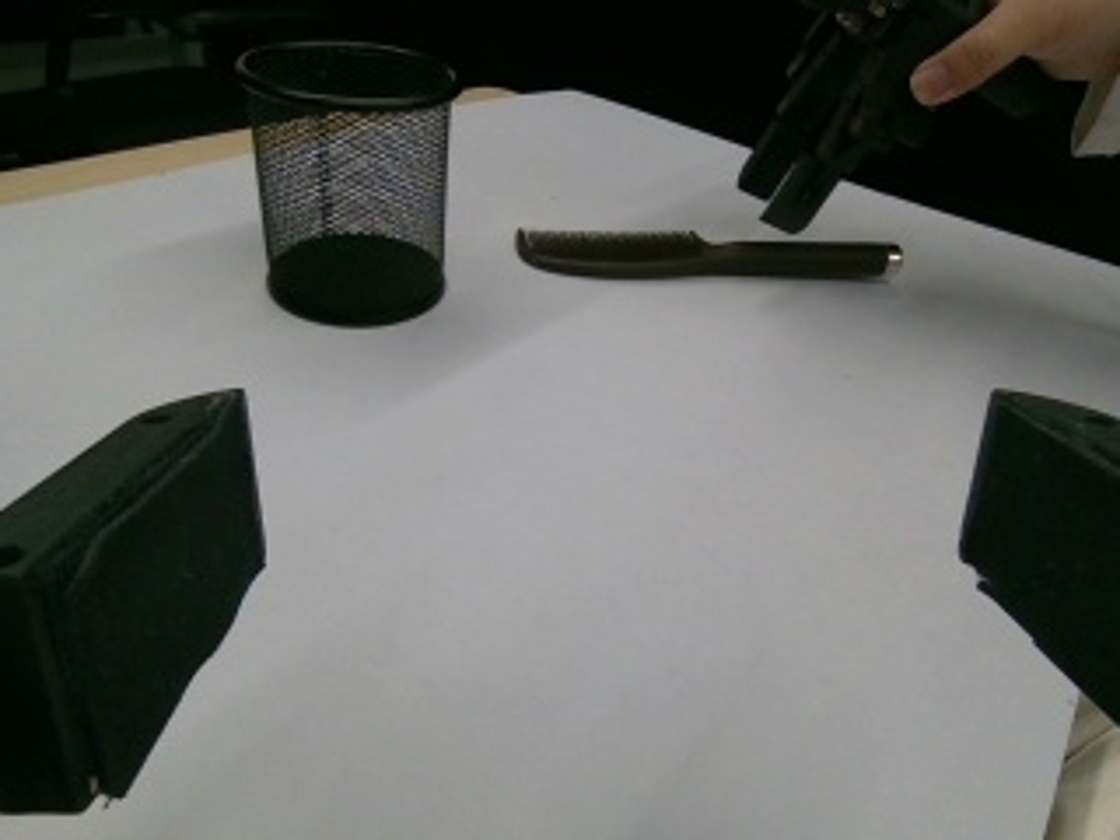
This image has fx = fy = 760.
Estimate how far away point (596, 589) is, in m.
0.237
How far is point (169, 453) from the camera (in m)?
0.075
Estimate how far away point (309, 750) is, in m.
0.186
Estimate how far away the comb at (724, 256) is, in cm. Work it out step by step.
True size ~ 21.5 cm
Endpoints: (519, 252), (897, 260)
Size in the image = sqrt((897 - 519)**2 + (260 - 252)**2) = 378 px
Depth = focal length * true size / size in the image = 760 * 21.5 / 378 = 43.2 cm
